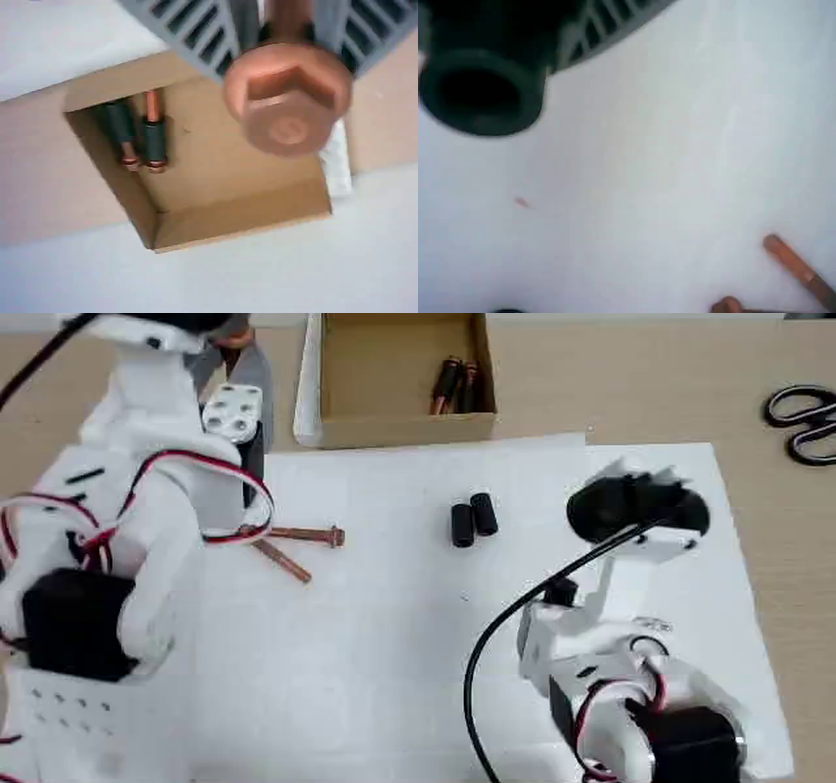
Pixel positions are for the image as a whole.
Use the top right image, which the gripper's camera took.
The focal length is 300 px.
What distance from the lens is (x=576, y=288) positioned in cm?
27.4

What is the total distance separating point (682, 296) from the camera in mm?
249

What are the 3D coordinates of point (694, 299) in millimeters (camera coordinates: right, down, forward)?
(59, 122, 246)

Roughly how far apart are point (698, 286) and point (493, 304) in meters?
0.200

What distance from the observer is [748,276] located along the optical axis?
0.239 metres

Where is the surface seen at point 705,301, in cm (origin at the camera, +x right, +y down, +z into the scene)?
(6.7, 12.2, 24.4)

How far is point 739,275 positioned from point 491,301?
0.236 metres

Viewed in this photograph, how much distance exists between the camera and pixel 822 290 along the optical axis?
21.9cm

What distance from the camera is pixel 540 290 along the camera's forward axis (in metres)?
0.283

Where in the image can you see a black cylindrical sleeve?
[480,91]

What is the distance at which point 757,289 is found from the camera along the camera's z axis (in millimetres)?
235

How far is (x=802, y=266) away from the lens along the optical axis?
0.227 metres

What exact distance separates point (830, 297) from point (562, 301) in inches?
8.65

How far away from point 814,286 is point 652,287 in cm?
12.5

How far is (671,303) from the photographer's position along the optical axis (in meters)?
0.250
